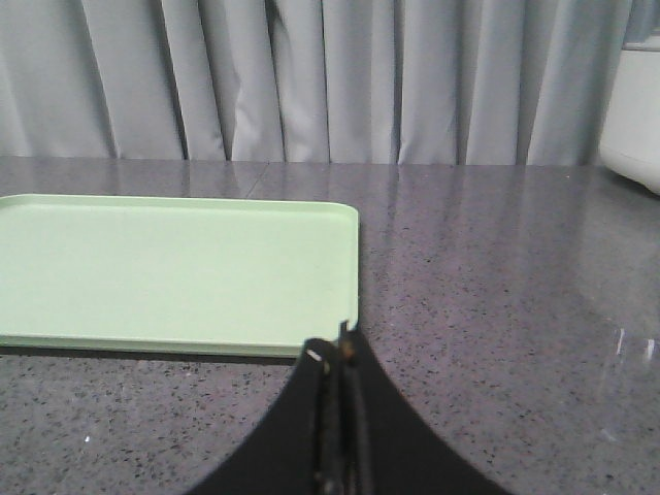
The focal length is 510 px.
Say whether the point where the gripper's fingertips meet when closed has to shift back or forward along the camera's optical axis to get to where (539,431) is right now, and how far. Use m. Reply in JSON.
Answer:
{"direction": "forward", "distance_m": 0.122}

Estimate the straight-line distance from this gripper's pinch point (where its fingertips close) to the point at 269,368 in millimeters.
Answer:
174

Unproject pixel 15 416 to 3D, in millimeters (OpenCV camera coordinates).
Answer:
(-150, 87, 247)

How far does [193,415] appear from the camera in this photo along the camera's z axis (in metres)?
0.248

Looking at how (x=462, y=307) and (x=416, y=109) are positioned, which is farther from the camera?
(x=416, y=109)

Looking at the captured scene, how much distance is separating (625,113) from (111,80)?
2.187ft

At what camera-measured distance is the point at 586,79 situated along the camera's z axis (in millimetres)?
691

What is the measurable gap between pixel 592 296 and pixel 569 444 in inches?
6.33

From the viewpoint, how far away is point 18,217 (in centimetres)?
49.9

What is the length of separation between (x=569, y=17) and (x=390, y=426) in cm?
71.5

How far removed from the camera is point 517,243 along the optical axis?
0.452 m

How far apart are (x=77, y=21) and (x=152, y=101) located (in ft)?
0.460

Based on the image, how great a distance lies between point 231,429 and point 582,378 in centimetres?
18.5

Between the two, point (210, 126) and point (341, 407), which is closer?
point (341, 407)

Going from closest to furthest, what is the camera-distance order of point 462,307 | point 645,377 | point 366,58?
point 645,377, point 462,307, point 366,58

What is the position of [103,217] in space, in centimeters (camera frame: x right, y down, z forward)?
(-21.8, -1.8, 49.9)

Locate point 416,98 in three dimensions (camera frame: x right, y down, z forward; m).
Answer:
(0.123, -0.189, 0.703)

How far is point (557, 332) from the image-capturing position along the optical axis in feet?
1.042

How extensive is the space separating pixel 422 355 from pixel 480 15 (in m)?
0.529

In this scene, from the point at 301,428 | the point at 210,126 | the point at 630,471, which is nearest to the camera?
the point at 301,428

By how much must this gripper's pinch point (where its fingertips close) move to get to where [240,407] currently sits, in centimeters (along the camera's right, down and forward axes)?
(-4.6, 5.3, 13.6)

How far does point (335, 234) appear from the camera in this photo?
0.465 meters

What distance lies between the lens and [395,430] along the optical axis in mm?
75

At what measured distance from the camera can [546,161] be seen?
73.0 centimetres

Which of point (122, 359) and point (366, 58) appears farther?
point (366, 58)

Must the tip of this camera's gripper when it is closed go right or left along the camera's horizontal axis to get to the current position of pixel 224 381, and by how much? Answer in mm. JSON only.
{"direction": "left", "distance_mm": 58}

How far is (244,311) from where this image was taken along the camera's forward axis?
33.6 centimetres
